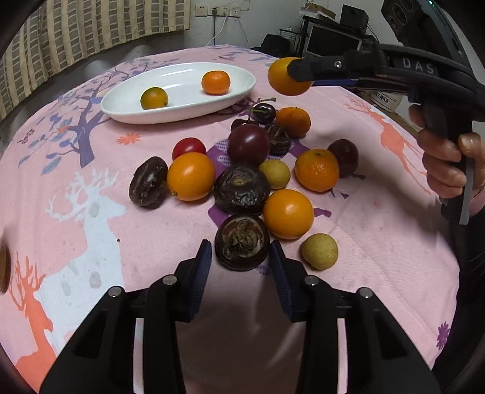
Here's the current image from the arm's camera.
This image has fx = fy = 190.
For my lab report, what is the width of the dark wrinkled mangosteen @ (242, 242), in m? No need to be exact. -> 0.04 m.
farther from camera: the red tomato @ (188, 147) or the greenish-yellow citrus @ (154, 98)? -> The greenish-yellow citrus.
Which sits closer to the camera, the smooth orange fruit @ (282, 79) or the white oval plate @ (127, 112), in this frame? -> The smooth orange fruit.
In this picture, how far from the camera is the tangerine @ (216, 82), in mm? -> 238 mm.
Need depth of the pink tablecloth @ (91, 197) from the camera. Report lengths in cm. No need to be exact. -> 14 cm.
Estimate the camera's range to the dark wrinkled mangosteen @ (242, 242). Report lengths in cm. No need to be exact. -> 11 cm.
